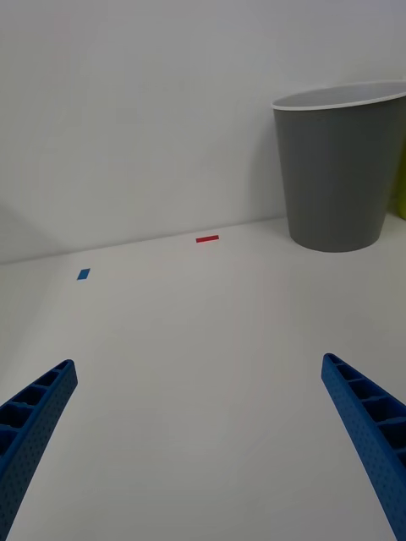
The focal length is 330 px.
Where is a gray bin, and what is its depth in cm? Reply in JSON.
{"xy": [342, 169], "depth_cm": 45.3}
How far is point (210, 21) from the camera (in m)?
0.513
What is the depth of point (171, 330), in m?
0.443
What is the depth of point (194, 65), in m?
0.540
